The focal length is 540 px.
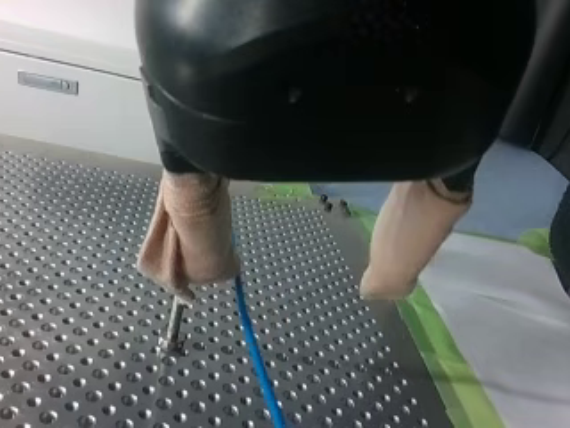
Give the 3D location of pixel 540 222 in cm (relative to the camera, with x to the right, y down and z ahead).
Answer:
(42.1, 1.4, 90.6)

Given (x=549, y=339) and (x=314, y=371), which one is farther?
(x=549, y=339)

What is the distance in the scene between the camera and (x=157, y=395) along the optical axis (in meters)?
0.32

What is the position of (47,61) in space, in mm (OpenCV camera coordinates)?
(-468, -300, 1070)

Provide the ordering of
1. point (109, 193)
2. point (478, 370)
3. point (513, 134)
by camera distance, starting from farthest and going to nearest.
point (513, 134) → point (109, 193) → point (478, 370)

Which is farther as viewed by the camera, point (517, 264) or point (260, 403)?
point (517, 264)

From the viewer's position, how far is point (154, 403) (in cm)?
31.2

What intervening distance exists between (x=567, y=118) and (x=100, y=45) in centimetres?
100.1

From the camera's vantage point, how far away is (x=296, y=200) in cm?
72.8

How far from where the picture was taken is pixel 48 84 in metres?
1.08

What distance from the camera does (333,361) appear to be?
1.304 feet

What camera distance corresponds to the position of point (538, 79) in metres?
1.16

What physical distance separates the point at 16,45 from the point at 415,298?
0.95m

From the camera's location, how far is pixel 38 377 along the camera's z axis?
12.23 inches

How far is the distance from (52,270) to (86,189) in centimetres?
18.1

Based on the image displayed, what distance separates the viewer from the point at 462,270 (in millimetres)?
648

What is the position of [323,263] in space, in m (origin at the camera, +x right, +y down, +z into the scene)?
(0.040, 0.051, 0.558)

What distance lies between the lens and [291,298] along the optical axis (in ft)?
1.54

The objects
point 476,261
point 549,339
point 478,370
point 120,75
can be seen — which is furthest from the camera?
point 120,75

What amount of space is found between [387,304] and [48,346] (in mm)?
298

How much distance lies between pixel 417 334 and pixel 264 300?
13.6cm

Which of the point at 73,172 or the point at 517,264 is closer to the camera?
the point at 73,172

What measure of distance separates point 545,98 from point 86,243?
1.05 metres
